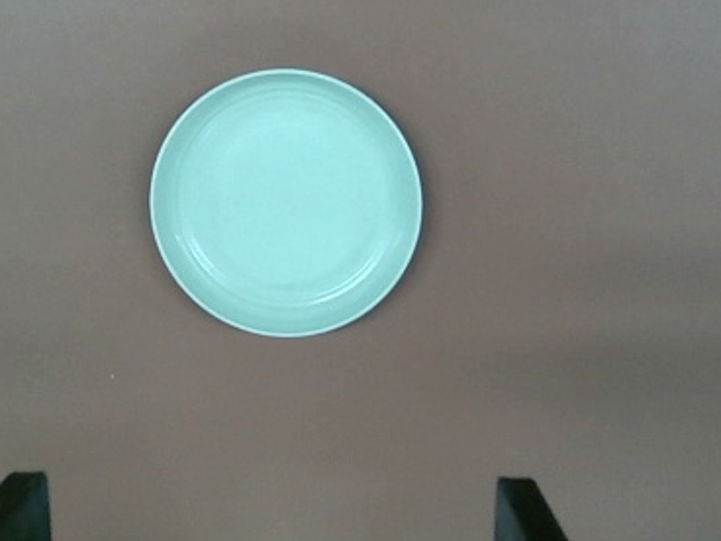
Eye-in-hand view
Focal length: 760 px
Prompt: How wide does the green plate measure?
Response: around 0.200 meters

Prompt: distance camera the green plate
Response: around 0.574 meters

